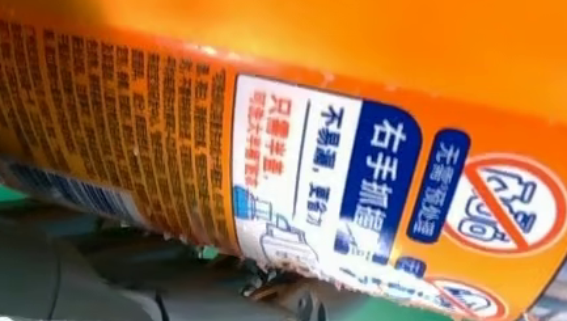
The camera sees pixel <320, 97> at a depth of 0.084 metres.
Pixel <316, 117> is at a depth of 0.086 metres.
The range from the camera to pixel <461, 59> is 0.077 metres.
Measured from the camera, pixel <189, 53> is 0.086 metres away.
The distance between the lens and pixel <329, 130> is 0.087 metres.
